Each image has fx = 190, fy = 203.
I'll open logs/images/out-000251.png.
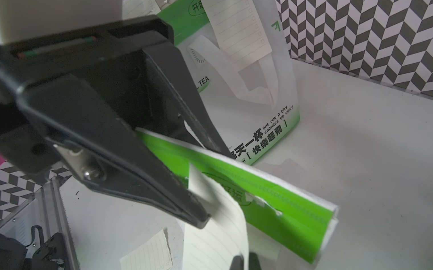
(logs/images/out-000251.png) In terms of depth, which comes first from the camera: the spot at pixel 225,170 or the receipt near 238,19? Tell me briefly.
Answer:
The spot at pixel 225,170 is nearer the lens.
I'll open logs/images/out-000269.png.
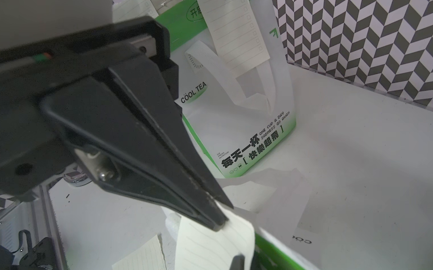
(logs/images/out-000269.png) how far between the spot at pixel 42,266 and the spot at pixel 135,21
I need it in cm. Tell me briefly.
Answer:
The distance is about 52.5 cm.
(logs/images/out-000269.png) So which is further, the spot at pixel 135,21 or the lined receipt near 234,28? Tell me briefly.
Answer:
The lined receipt near 234,28 is more distant.
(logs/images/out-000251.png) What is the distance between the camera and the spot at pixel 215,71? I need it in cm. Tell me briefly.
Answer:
Somewhere near 27.4 cm.
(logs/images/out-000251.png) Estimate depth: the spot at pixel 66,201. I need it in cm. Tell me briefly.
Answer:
I'd estimate 52.2 cm.
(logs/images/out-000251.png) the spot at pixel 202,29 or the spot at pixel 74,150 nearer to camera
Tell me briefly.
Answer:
The spot at pixel 74,150 is in front.
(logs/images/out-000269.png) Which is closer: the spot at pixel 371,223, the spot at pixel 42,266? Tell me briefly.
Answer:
The spot at pixel 371,223 is closer to the camera.
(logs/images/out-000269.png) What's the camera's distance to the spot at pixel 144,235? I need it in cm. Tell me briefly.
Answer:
The spot at pixel 144,235 sits about 37.7 cm away.
